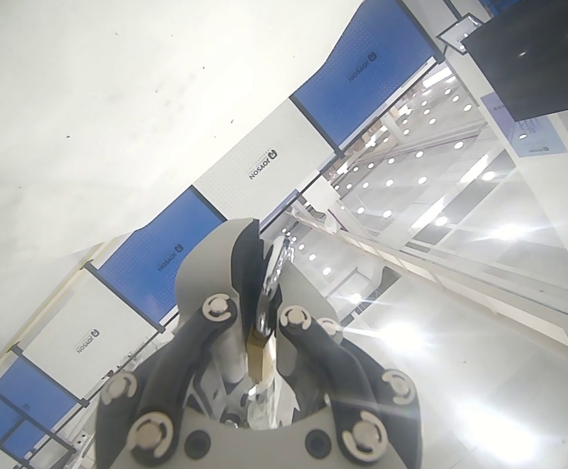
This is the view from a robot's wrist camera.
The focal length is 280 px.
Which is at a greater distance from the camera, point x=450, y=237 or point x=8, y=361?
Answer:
point x=450, y=237
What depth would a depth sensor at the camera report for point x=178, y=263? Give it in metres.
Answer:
3.23
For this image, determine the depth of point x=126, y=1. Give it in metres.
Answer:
0.12
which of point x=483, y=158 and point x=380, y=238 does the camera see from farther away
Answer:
point x=380, y=238
